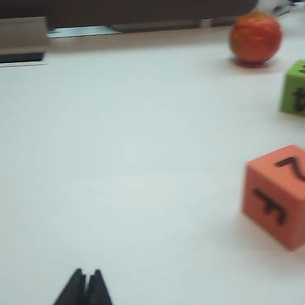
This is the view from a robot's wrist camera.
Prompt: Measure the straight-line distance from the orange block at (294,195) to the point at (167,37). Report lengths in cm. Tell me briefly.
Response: 52.8 centimetres or so.

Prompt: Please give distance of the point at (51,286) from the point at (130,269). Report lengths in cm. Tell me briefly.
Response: Looks like 5.7 centimetres.

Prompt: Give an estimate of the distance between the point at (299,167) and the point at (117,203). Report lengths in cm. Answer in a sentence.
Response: It comes to 15.0 centimetres.

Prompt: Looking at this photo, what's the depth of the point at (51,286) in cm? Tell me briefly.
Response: Depth: 25.5 centimetres.

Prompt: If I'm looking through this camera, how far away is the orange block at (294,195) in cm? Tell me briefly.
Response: Looks like 25.3 centimetres.

